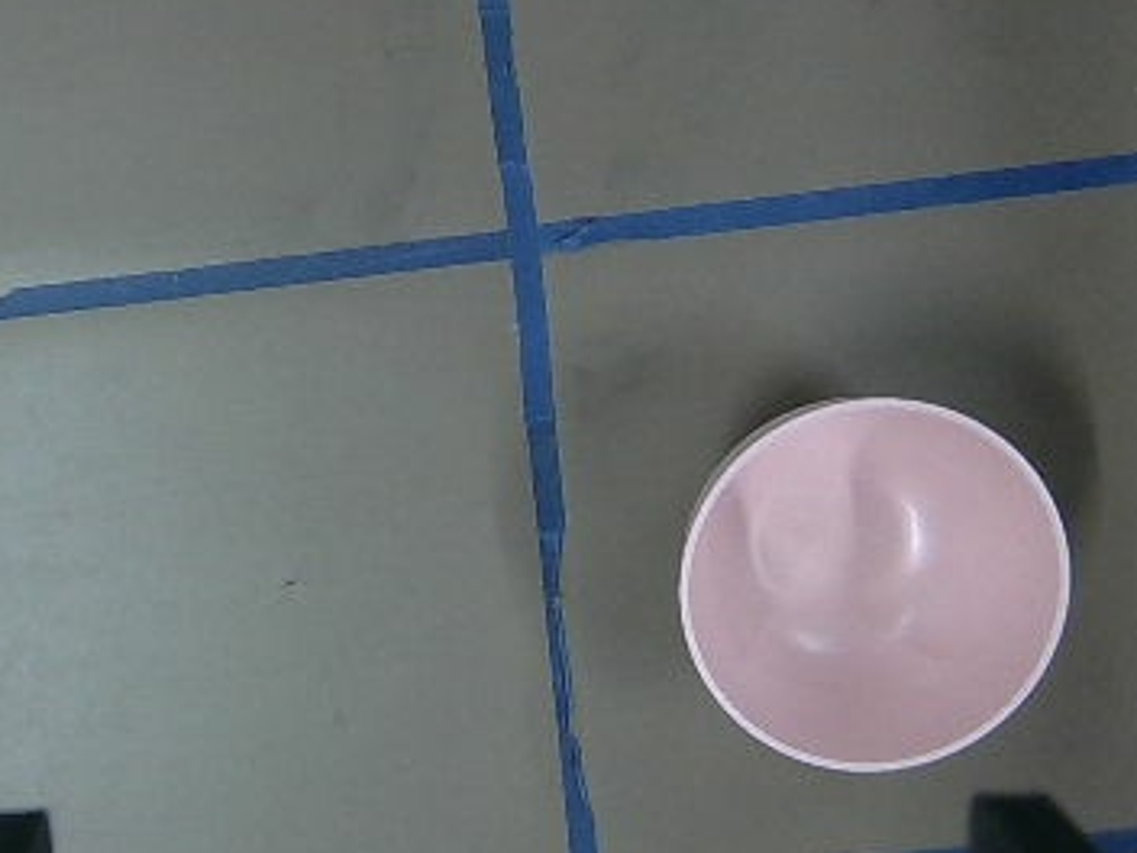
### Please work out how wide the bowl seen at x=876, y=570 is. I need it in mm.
118 mm

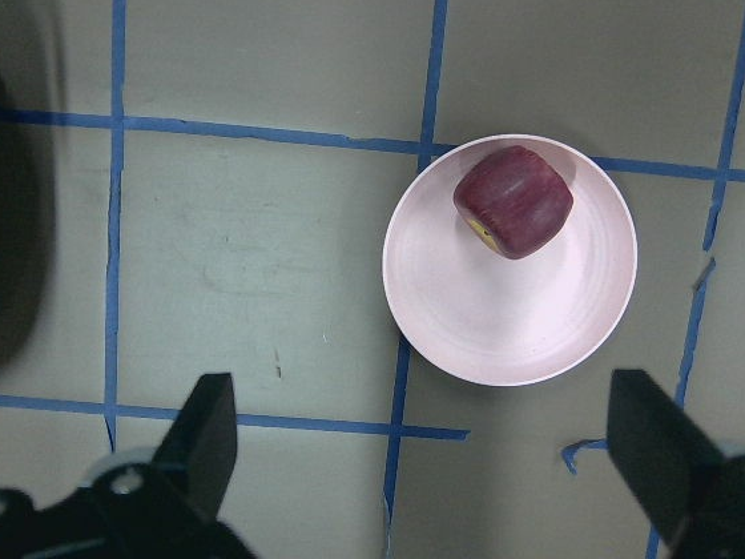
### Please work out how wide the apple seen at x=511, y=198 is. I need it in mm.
73 mm

